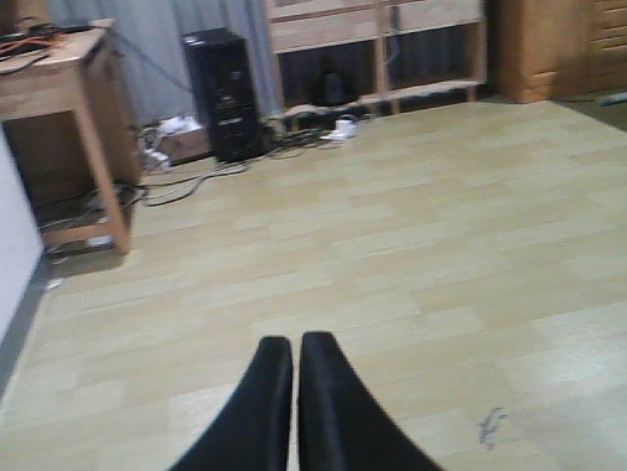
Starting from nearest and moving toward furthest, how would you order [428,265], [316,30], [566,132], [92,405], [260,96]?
[92,405] → [428,265] → [566,132] → [316,30] → [260,96]

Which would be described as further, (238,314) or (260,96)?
(260,96)

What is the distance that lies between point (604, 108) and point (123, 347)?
8.639 feet

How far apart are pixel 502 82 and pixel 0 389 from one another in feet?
9.795

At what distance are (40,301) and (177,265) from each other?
1.507ft

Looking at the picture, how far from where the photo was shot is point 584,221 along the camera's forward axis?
210.7 centimetres

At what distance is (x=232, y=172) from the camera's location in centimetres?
296.6

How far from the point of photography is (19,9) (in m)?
2.859

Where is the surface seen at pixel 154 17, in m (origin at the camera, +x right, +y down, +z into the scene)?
(-0.876, -1.197, 3.353)

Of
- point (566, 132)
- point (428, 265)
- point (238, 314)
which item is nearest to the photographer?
point (238, 314)

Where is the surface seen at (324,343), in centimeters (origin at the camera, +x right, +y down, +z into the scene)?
(0.2, 2.3, 12.8)

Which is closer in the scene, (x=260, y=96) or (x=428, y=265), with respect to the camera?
(x=428, y=265)

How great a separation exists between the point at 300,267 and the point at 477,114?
174.1 cm

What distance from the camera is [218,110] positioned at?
9.652 feet

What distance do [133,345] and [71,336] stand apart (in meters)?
0.221

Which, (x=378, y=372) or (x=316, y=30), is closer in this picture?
(x=378, y=372)

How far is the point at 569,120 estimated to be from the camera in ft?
10.037

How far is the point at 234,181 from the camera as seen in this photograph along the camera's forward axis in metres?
2.851

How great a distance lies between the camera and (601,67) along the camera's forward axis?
11.210ft

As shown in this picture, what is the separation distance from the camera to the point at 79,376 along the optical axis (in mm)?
1642

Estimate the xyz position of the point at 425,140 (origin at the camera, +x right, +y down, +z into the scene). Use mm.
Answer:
(552, -468, 3053)

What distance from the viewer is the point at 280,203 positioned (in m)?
2.539

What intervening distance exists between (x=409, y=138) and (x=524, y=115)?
2.044ft
